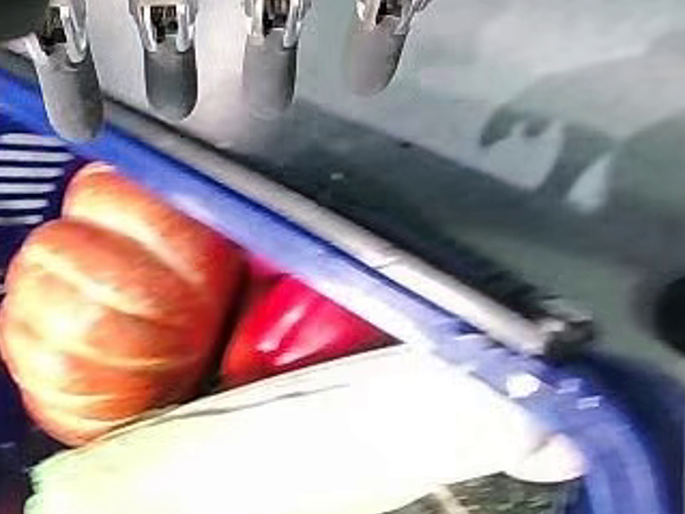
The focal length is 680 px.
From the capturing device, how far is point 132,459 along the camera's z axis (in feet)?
1.288

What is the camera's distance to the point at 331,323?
44.1cm

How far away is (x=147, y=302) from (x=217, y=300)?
0.171ft

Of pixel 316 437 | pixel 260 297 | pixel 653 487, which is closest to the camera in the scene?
pixel 653 487

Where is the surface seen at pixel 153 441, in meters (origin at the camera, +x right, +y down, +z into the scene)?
(-0.113, 0.112, 0.395)

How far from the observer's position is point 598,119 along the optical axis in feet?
1.661

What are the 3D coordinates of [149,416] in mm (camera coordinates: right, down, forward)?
(-123, 102, 417)

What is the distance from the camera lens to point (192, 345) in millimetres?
445

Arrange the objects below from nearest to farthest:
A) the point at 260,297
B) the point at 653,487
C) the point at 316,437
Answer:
1. the point at 653,487
2. the point at 316,437
3. the point at 260,297

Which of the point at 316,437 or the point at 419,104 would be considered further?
the point at 419,104

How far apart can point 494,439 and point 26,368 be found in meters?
0.282

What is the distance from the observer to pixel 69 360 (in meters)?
0.408

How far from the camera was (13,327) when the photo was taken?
408mm

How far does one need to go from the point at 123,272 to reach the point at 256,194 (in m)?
0.170

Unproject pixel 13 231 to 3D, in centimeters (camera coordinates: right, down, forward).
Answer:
(-24.6, -2.0, 47.8)

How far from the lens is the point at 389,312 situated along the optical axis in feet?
0.888

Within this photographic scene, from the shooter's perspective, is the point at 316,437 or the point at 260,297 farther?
the point at 260,297

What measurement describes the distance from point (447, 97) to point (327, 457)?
0.275m

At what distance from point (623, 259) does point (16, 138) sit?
0.421 meters

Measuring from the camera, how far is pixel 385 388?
14.95 inches

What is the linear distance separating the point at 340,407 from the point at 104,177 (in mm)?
215

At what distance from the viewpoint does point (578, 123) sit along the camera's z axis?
508 mm
